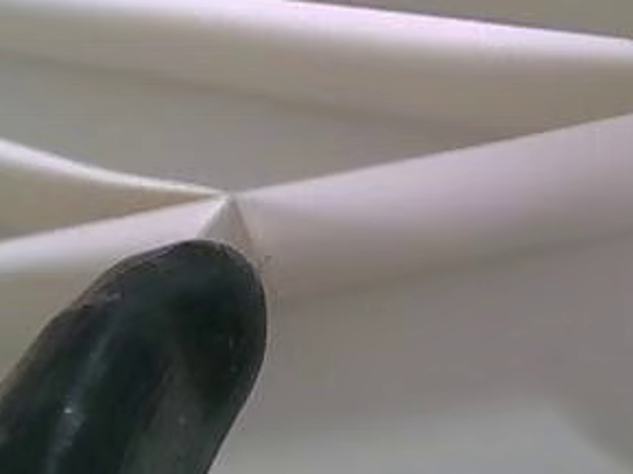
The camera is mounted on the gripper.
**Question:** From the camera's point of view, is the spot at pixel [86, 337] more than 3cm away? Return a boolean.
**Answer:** true

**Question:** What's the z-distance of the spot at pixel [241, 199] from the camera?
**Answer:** 19.2cm

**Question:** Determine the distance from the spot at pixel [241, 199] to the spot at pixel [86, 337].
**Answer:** 12.0cm

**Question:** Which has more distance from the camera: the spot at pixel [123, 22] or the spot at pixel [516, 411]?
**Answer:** the spot at pixel [123, 22]

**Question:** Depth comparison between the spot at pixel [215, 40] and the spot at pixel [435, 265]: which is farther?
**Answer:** the spot at pixel [215, 40]

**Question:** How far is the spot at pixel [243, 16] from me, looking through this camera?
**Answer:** 23.6cm

